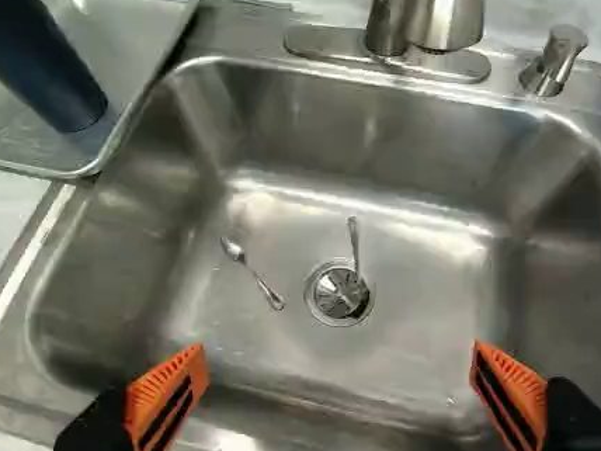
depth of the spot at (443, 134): 457 millimeters
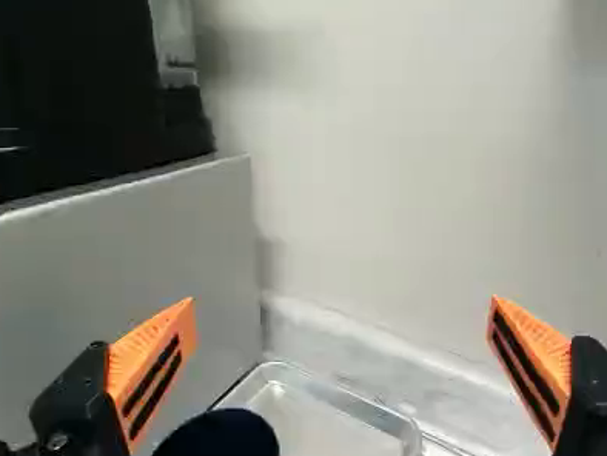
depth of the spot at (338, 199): 457 millimeters
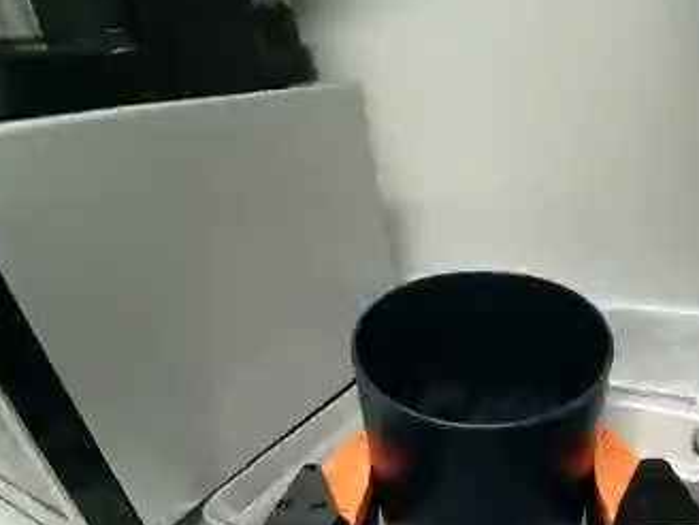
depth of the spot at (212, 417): 445 millimeters
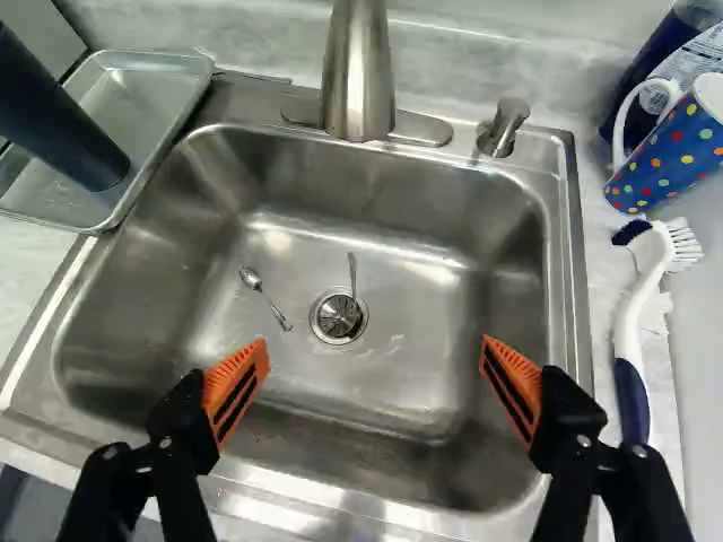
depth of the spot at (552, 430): 111 millimeters
